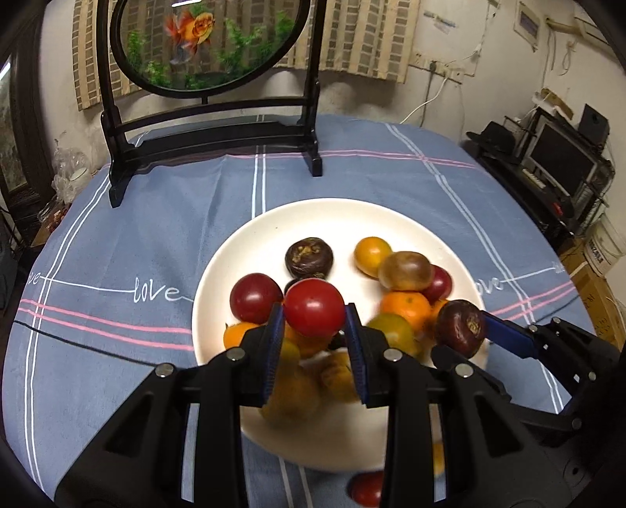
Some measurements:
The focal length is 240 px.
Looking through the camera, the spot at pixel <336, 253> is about 25 cm away.
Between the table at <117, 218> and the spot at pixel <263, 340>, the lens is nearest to the spot at pixel <263, 340>.
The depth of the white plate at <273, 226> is 24 cm.
